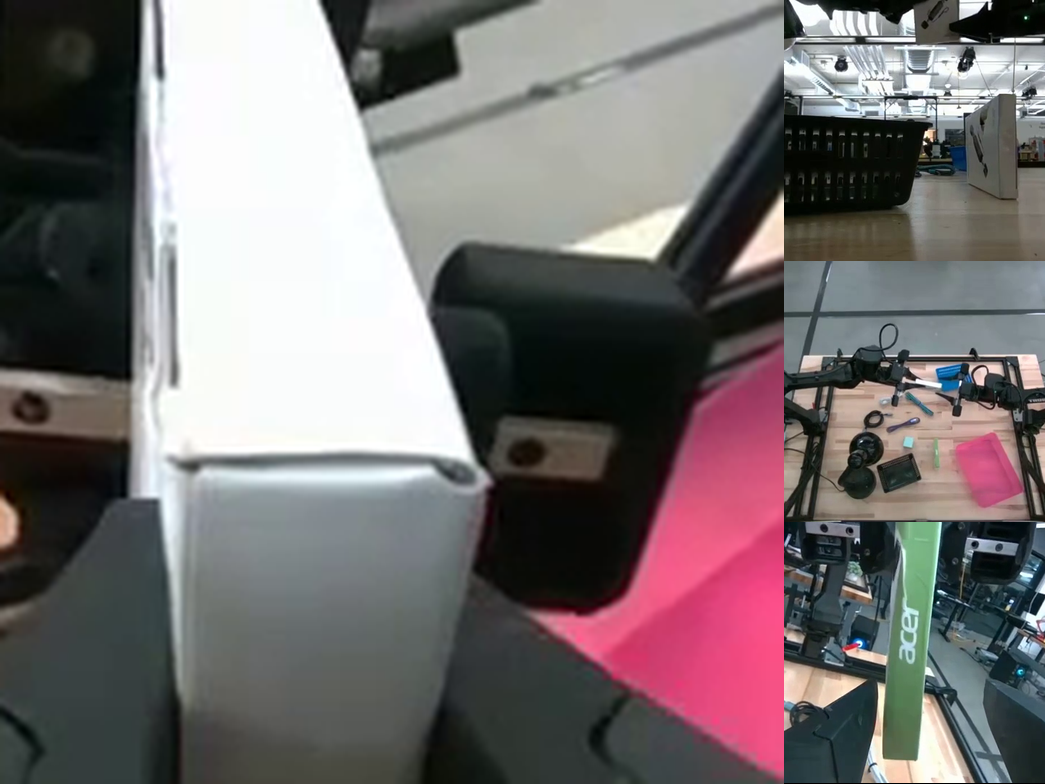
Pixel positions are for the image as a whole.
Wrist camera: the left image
- Given point (564, 160) and the white packet at pixel (274, 528), return the one farther from the camera.
(A) point (564, 160)
(B) the white packet at pixel (274, 528)
- A
- What distance is point (328, 709) from the camera at?
(A) 14.2 centimeters
(B) 7.8 centimeters
(C) 2.4 centimeters
(D) 4.3 centimeters
- B
- Where along the depth axis is point (586, 777), counting from the camera?
(A) 27.6 centimeters
(B) 3.5 centimeters
(C) 7.0 centimeters
(D) 13.9 centimeters
- C
- Work out how far point (265, 550) is from the camera's viewpoint.
(A) 7.3 centimeters
(B) 4.5 centimeters
- A
- Camera-to-point (66, 713) range?
(A) 4.6 centimeters
(B) 10.8 centimeters
(C) 7.1 centimeters
- C
- What's the range from the camera to point (197, 432)?
(A) 4.0 centimeters
(B) 2.2 centimeters
(C) 7.4 centimeters
(D) 1.2 centimeters
- C
- does point (301, 250) sit further than 4.1 centimeters away from the lens
(A) Yes
(B) No
- A
